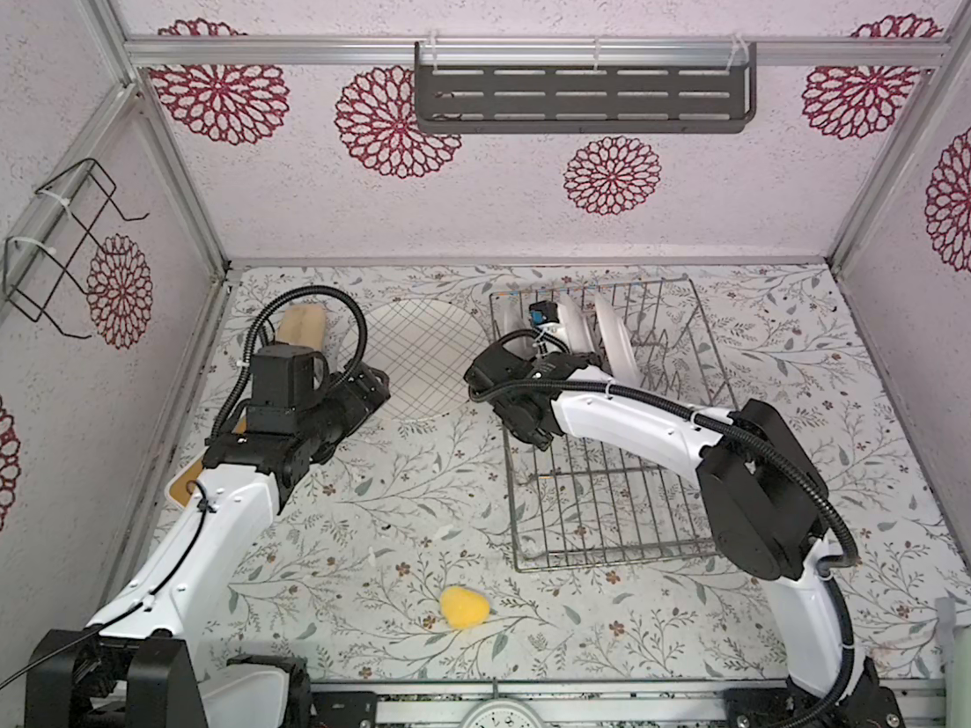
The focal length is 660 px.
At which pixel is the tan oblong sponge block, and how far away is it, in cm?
(302, 325), 108.9 cm
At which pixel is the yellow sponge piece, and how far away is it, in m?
(463, 607), 0.829 m
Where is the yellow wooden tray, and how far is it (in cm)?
(178, 488), 89.2 cm
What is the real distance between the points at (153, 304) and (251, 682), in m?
0.675
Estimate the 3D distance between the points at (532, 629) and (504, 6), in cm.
83.3
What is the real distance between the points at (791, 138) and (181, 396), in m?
1.102
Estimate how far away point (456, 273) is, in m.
1.223
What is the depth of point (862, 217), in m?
1.184
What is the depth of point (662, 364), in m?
1.065
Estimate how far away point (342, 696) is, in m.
0.773
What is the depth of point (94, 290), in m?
0.909
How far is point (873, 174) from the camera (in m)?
1.126
